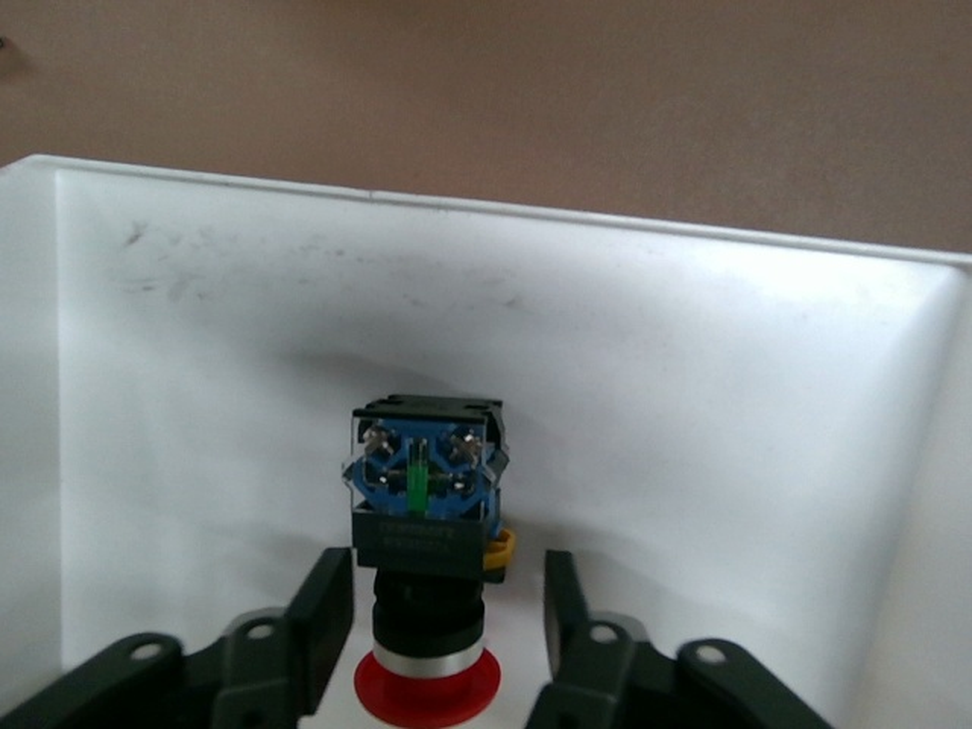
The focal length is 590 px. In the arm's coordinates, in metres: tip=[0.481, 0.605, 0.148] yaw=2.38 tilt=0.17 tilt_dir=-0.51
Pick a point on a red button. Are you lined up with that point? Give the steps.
Red button: at (427, 526)
Spot straight below the gripper: (451, 580)
Error right in the picture ≈ 0.001 m
Error up in the picture ≈ 0.027 m
Picture right, in the arm's axes = (cos(yaw), sin(yaw)) = (cos(2.38), sin(2.38)) = (-0.724, 0.690)
Picture up, in the arm's axes = (-sin(yaw), cos(yaw)) = (-0.690, -0.724)
Move = error right × picture right + error up × picture up = 0.001 × (-0.724, 0.690) + 0.027 × (-0.690, -0.724) = (-0.019, -0.019) m
New position = tip + move = (0.481, 0.605) + (-0.019, -0.019) = (0.462, 0.586) m
Distance to move = √((-0.019)² + (-0.019)²) = 0.027 m
Lined up (within 0.02 m)? 0.027 ≥ 0.02, so no
